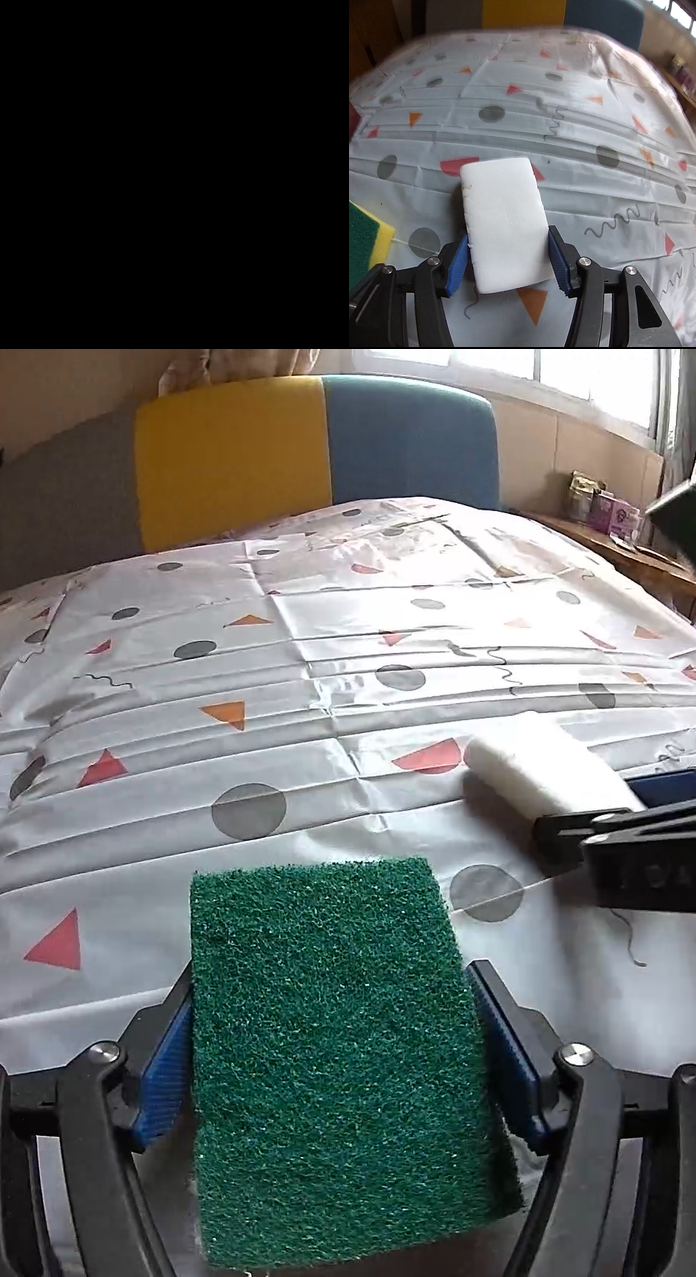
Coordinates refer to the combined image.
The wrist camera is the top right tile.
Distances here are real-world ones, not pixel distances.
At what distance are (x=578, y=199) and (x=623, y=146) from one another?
0.333 ft

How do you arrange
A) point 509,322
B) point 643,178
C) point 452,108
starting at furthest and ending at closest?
point 452,108 → point 643,178 → point 509,322

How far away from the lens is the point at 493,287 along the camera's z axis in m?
0.085

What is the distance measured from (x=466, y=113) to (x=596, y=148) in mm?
155

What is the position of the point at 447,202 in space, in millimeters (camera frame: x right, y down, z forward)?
(-63, 24, 126)

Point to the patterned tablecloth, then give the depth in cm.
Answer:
(563,139), 16.9 cm

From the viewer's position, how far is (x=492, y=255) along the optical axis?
0.310 feet

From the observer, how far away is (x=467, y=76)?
0.746 ft

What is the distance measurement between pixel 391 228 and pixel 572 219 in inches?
6.17

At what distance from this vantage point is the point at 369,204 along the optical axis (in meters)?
0.112

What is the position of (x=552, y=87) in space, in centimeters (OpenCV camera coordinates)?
(4.7, -12.9, 22.1)

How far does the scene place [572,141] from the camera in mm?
169

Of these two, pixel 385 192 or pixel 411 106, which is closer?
pixel 385 192

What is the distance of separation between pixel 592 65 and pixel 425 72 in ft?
1.159

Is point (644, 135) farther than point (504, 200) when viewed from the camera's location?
Yes

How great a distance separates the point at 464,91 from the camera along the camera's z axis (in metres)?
0.203

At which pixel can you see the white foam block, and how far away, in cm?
[505,224], 10.5 cm

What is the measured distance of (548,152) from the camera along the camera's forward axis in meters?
0.159

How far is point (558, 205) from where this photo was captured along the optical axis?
13.4 cm
